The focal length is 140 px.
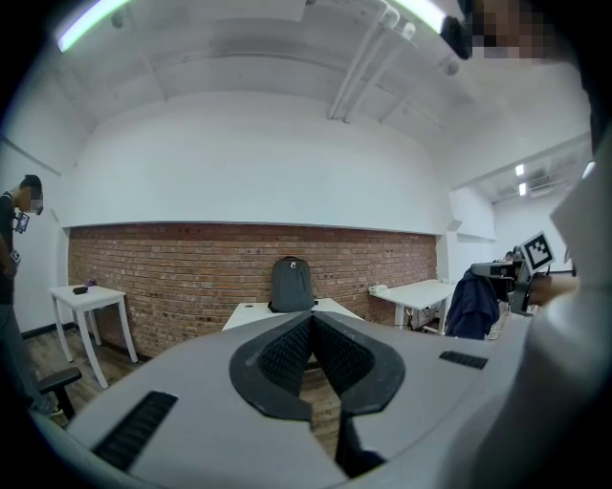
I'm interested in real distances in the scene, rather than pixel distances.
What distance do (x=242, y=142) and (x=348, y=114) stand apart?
1226 mm

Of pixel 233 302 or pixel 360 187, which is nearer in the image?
pixel 233 302

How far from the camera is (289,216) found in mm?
1124

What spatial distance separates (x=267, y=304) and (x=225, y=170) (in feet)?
3.814

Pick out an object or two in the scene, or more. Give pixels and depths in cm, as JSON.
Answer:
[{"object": "backpack", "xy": [292, 285], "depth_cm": 97.4}]

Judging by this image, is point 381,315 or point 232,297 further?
point 381,315

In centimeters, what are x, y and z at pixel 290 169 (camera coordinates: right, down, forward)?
(-14.8, -63.6, 115.9)

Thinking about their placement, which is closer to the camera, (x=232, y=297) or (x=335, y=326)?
(x=335, y=326)

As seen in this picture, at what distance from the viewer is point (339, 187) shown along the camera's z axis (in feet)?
4.142

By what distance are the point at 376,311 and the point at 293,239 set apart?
117.9 cm

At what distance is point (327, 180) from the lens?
48.64 inches

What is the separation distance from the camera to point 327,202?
1215 millimetres

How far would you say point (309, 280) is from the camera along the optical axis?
3.478ft

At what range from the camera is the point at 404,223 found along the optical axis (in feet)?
4.724

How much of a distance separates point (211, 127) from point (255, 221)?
42.79 inches

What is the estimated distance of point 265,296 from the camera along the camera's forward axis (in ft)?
3.747

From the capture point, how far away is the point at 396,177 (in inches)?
58.37

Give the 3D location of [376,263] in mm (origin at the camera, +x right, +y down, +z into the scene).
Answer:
(739, 220, 1444)
